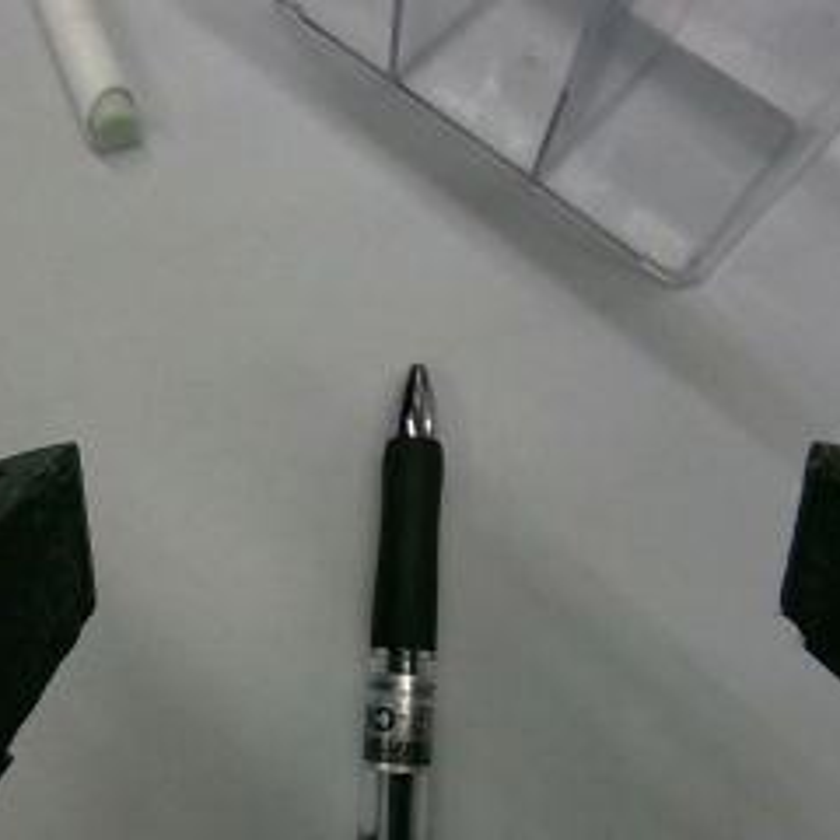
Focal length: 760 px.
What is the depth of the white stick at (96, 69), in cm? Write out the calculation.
Real size ≈ 1.3 cm
Edge pixels: (63, 83), (115, 62)
Size in the image = √((115 − 63)² + (83 − 62)²) = 56 px
Depth = focal length × real size / size in the image = 760 × 1.3 / 56 = 17.6 cm
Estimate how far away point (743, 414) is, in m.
0.16
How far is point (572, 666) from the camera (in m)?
0.14
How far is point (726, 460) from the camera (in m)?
0.15
